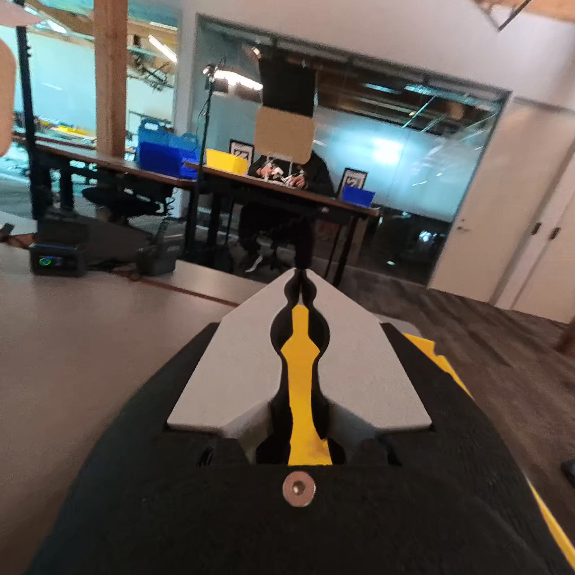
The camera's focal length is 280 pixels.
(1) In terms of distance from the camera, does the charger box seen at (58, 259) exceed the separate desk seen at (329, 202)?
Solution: no
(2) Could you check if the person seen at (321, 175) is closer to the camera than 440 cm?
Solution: yes
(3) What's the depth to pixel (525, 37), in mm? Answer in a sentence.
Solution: The estimated depth of pixel (525, 37) from the camera is 2897 mm.
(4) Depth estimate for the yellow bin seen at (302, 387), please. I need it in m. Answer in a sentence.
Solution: The depth of the yellow bin seen at (302, 387) is 0.372 m.
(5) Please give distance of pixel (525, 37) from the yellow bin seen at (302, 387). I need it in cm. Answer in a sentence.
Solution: Pixel (525, 37) and the yellow bin seen at (302, 387) sit about 450.3 cm from each other.
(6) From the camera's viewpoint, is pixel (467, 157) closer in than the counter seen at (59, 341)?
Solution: no
